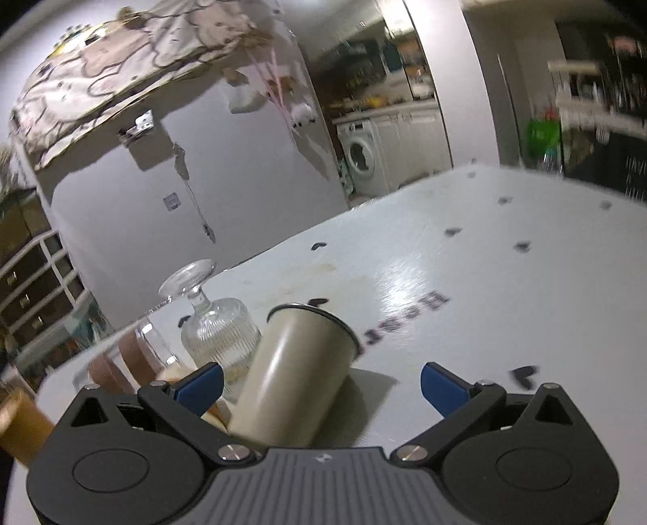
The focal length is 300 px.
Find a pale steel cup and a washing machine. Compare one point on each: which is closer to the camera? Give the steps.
Pale steel cup: pixel (306, 352), depth ≈ 20.9 cm
Washing machine: pixel (358, 135), depth ≈ 263.5 cm
Compare the depths: 20.9 < 263.5
Closer to the camera: pale steel cup
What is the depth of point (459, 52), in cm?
120.4
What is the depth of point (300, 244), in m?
0.546
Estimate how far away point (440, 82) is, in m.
1.492
